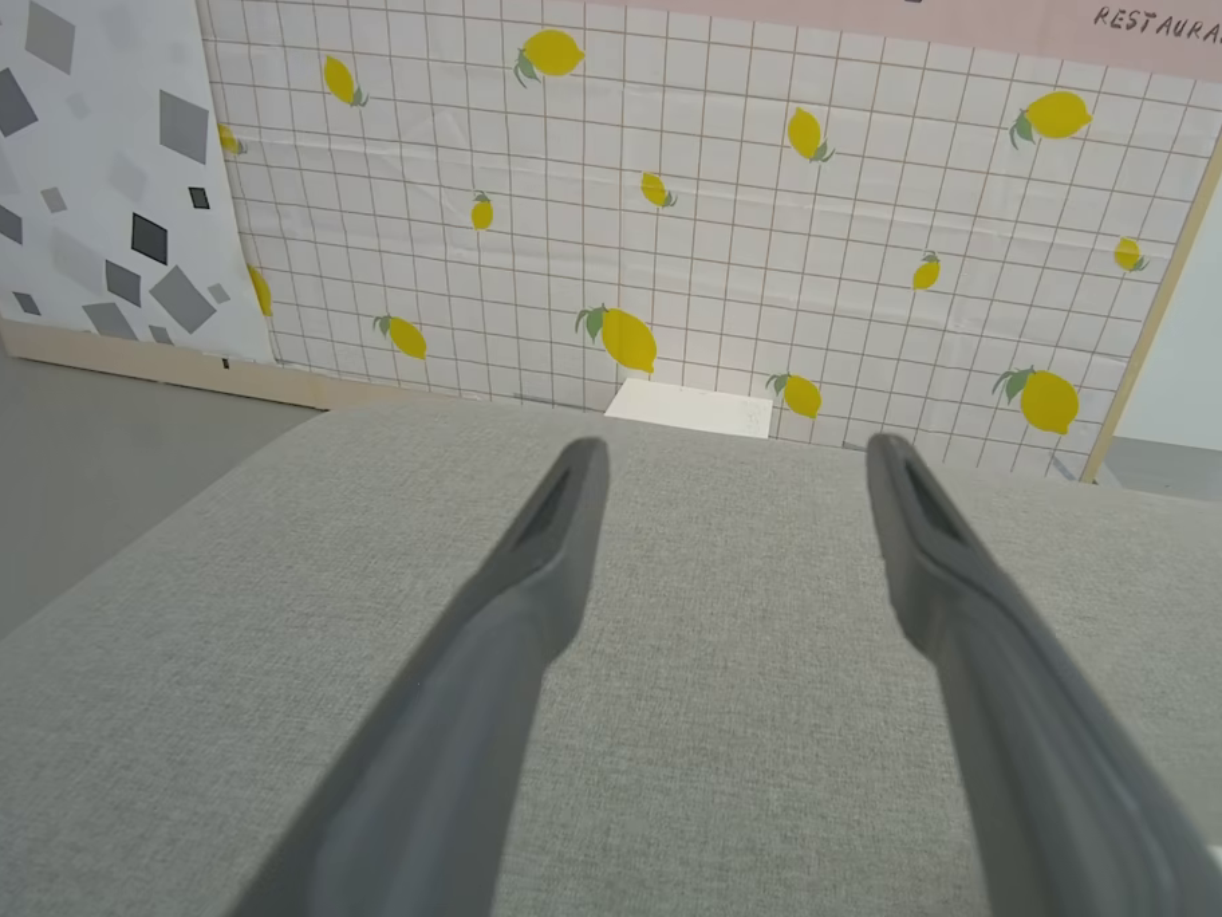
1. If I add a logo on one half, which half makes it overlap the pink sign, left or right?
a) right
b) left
a
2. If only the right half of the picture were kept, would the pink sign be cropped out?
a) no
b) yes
a
